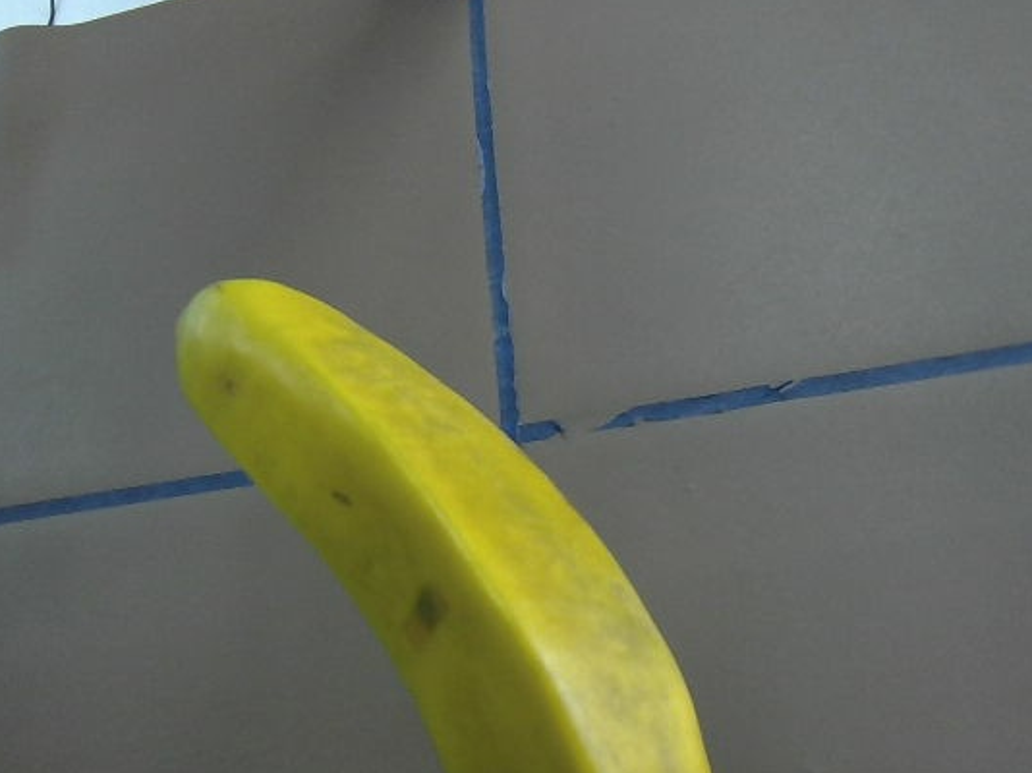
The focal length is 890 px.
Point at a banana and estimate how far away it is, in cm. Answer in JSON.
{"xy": [538, 667], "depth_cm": 11.7}
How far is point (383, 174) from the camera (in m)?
0.53
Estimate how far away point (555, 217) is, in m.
0.49
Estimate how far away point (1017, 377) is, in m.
0.39
